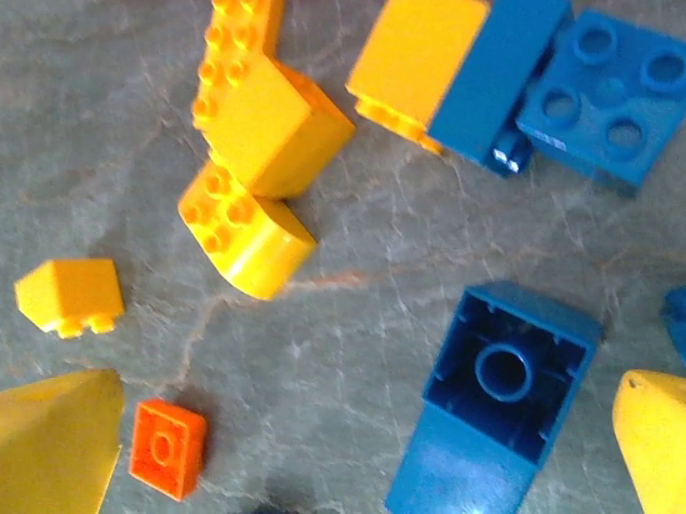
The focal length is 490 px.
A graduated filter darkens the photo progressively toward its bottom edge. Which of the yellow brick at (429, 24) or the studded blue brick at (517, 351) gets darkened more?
The studded blue brick

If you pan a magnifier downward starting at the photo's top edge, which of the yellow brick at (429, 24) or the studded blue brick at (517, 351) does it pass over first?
The yellow brick

